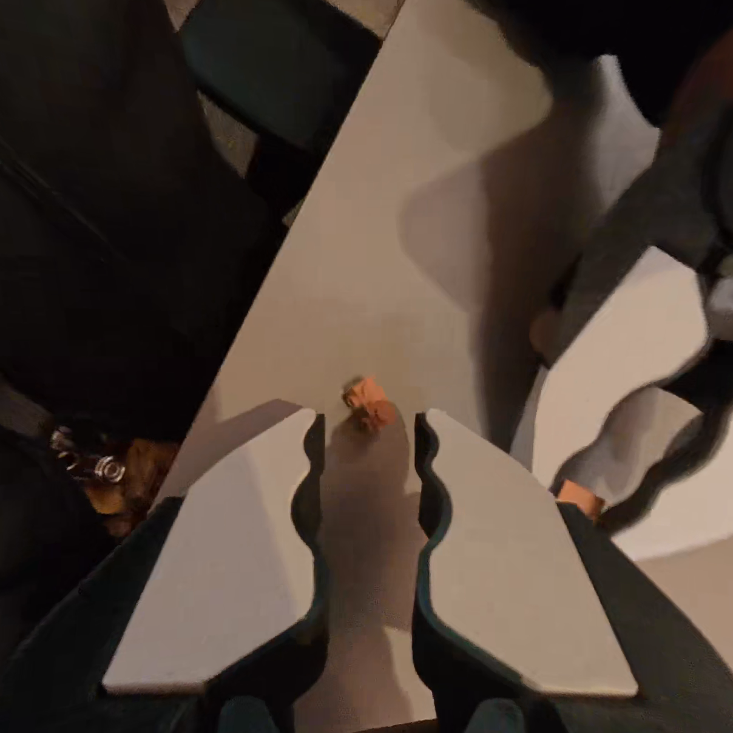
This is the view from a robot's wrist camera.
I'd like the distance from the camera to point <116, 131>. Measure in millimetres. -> It's roughly 142 mm from the lens.
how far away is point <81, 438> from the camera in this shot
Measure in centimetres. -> It's about 13.3 cm away.
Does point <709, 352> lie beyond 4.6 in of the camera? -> Yes
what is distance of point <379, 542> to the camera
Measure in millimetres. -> Roughly 154 mm from the viewpoint.
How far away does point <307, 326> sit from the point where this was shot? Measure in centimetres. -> The depth is 16.6 cm.
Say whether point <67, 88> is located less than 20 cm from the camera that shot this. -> Yes
